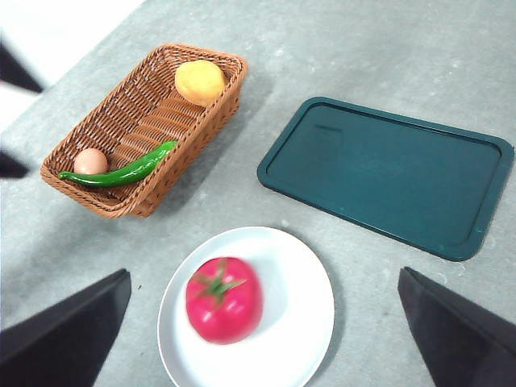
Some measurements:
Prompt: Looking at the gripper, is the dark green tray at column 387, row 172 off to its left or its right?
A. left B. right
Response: B

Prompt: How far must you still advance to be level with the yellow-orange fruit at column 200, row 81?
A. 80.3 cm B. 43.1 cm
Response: B

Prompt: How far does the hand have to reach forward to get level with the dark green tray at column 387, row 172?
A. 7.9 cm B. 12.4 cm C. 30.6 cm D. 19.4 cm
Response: C

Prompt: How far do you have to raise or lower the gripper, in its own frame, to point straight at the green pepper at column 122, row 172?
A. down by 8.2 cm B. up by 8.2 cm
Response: A

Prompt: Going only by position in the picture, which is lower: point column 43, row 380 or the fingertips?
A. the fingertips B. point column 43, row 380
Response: B

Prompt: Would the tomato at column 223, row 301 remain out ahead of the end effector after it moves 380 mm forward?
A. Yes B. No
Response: B

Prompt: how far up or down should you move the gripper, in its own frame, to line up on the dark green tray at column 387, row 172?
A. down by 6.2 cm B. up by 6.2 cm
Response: A

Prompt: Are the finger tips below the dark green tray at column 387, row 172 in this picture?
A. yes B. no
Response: A

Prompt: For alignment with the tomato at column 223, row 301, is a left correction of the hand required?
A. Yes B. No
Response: A

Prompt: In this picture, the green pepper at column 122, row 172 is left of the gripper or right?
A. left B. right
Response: A

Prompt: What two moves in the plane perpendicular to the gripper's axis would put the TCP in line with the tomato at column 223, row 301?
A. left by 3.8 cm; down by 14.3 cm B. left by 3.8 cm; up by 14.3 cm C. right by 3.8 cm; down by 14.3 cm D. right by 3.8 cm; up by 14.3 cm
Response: A

